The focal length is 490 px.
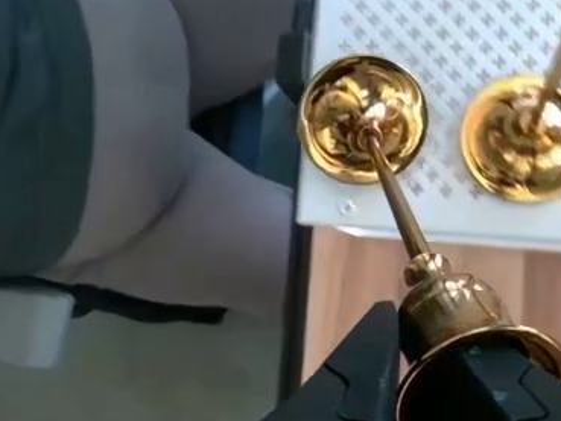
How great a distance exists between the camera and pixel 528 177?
238 mm

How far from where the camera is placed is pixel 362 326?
0.088 meters

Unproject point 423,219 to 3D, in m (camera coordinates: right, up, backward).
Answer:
(0.079, -0.005, -0.263)

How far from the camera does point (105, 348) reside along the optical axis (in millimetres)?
1467

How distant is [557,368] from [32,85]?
2.039 feet

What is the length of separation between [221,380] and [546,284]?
1.098 metres

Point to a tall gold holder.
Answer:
(394,192)

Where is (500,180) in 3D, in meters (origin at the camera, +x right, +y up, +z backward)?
(0.115, 0.016, -0.244)

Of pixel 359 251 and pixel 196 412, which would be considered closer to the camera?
pixel 359 251

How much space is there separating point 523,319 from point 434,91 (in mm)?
219

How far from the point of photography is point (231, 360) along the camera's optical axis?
132.1 centimetres

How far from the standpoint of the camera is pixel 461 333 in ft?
0.263

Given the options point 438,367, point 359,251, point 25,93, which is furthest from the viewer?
point 25,93

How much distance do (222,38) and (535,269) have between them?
22.47 inches

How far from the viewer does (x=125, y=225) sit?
27.47 inches

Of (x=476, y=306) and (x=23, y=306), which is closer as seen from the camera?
(x=476, y=306)

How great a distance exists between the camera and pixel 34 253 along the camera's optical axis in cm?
68.5

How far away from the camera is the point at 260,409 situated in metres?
1.278
